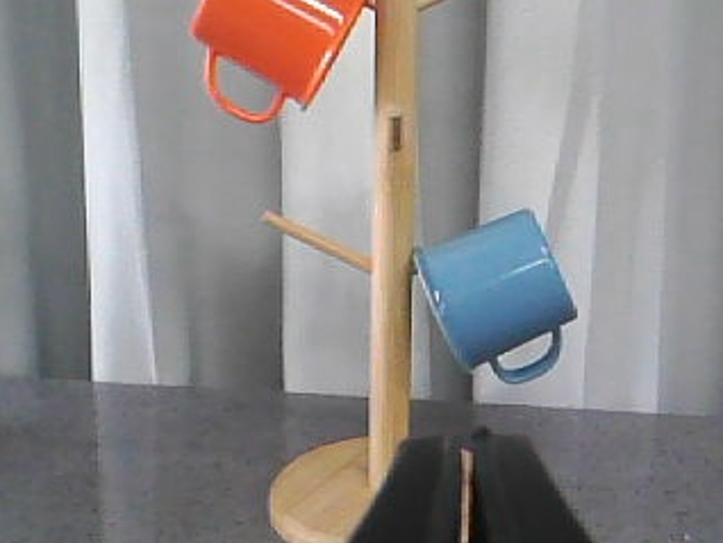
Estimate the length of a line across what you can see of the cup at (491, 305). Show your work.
Physical span ≈ 6.6 cm
Opposite edges: (441, 327), (561, 276)
Apparent span = sqrt((561 - 441)^2 + (327 - 276)^2) = 130 px
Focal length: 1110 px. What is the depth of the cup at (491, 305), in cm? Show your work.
Depth = focal length * physical span / apparent span = 1110 * 6.6 / 130 = 56.4 cm
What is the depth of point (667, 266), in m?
0.732
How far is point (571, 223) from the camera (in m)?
0.715
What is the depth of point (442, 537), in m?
0.091
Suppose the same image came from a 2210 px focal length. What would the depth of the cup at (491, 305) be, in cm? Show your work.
Depth = focal length * physical span / apparent span = 2210 * 6.6 / 130 = 112.2 cm
